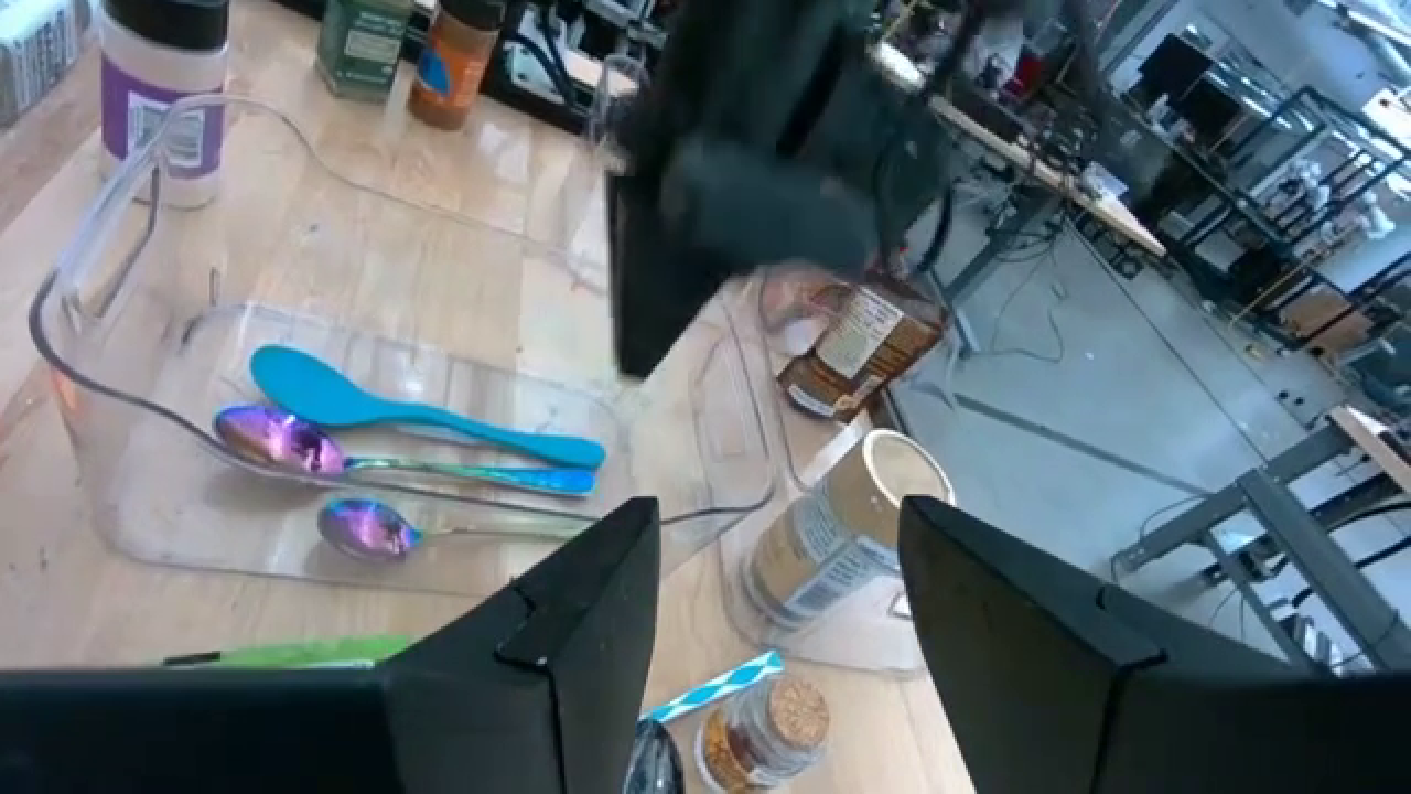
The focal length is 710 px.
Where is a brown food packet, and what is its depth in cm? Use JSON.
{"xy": [885, 331], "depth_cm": 50.3}
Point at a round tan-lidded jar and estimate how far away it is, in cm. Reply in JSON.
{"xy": [825, 548], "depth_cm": 35.8}
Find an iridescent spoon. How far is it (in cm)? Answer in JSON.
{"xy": [261, 431], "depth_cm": 30.5}
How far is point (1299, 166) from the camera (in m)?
4.586
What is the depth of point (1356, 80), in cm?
433.2
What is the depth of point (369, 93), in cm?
51.6
